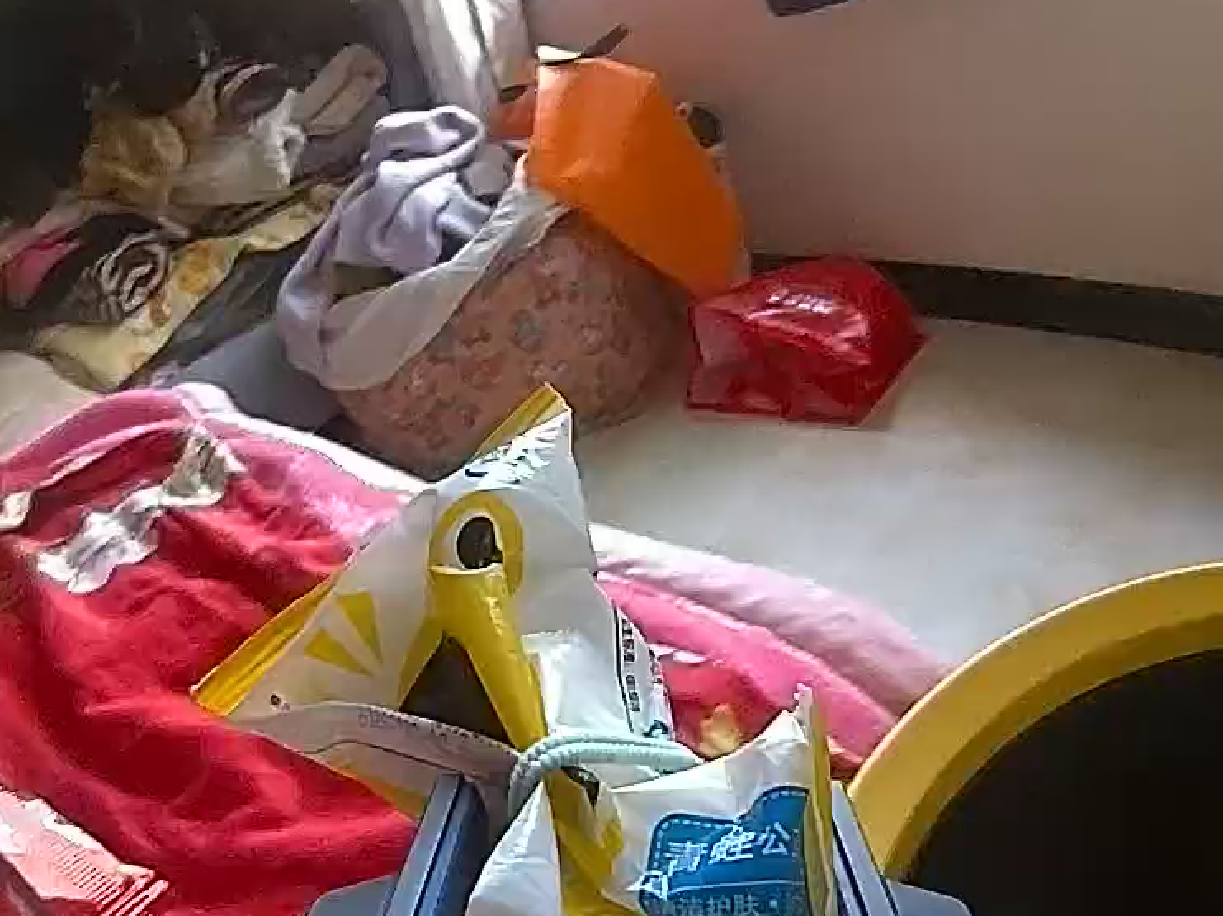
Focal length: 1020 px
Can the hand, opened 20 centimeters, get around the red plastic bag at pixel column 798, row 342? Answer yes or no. No
